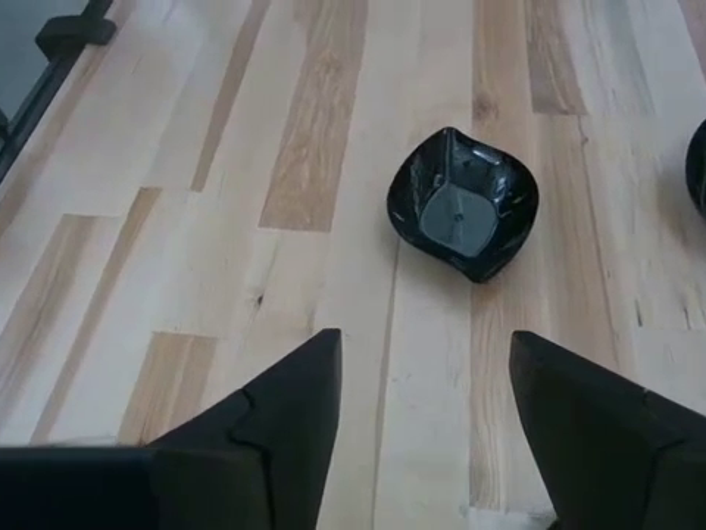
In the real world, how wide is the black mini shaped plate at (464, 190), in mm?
84
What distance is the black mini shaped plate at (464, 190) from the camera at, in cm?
30.4
